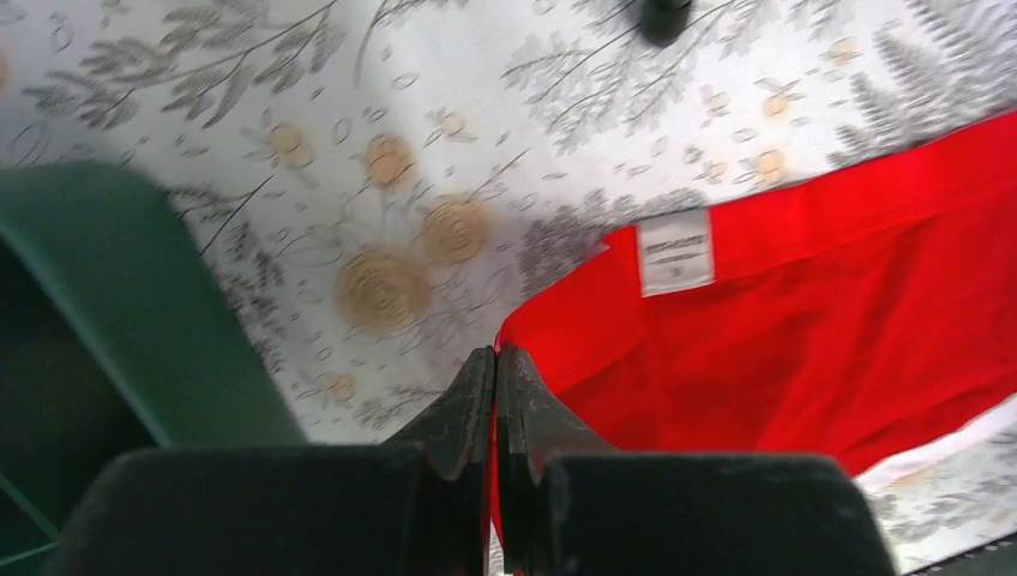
The white label is approximately 3.4 centimeters in width.
